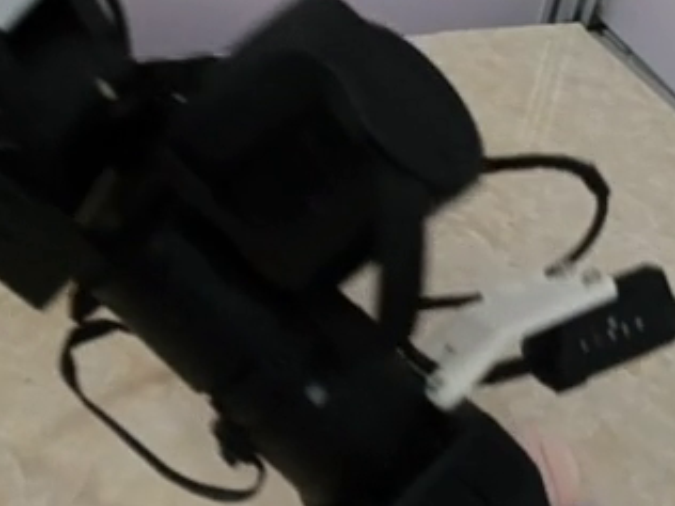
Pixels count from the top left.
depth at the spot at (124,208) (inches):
12.0
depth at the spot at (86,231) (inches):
12.0
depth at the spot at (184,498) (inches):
18.1
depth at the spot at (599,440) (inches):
20.5
